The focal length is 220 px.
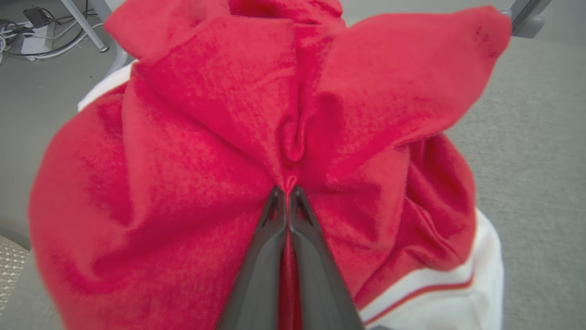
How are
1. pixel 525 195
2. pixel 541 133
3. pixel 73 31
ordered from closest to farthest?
pixel 525 195
pixel 541 133
pixel 73 31

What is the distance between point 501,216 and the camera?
5.07 inches

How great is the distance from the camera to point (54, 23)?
93.6 centimetres

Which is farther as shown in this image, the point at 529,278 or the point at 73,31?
the point at 73,31

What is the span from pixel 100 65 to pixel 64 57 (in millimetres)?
216

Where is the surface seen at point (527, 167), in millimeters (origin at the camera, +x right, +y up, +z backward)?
(157, 6, -143)

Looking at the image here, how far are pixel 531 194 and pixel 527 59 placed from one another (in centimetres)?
16.3

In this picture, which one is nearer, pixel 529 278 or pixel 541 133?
pixel 529 278

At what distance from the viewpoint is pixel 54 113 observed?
726 millimetres

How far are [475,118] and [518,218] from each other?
78 millimetres

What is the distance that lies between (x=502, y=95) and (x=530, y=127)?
3.6 cm

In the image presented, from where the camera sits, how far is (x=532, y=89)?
181 mm

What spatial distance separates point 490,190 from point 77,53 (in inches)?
51.74

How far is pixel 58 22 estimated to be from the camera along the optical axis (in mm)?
930

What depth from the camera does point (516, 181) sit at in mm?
138

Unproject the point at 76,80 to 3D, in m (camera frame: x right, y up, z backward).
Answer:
(-0.795, 0.353, -0.783)

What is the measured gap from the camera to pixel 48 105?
2.447ft

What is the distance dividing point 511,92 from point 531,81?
0.110 feet

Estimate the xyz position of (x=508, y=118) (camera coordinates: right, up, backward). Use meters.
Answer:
(0.165, 0.044, -0.164)

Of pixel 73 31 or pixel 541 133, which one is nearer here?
pixel 541 133

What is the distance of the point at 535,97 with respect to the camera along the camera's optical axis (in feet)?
0.575

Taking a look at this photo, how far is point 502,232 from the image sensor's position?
0.408 feet

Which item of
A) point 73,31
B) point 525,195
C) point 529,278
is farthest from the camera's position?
point 73,31
